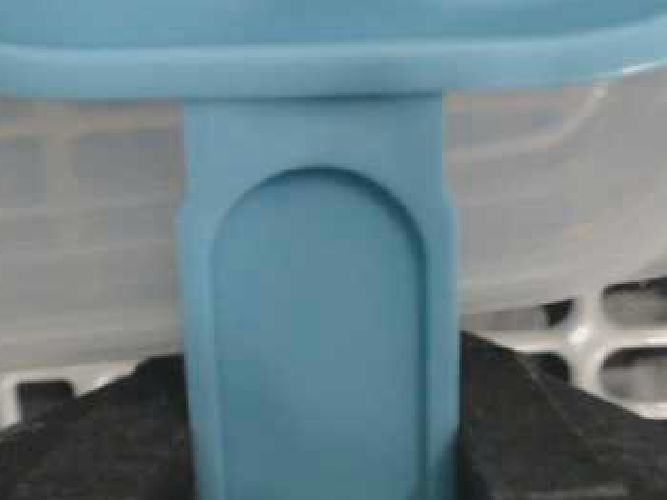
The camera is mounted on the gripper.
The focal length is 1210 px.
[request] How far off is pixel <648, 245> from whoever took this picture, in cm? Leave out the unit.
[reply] 12.1
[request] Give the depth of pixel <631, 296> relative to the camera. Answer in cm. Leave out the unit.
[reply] 21.4
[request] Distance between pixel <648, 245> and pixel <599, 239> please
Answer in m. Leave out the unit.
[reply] 0.005
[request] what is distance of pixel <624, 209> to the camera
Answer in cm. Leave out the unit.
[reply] 12.0
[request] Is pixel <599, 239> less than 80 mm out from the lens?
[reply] No
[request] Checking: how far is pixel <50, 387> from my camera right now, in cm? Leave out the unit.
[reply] 21.7
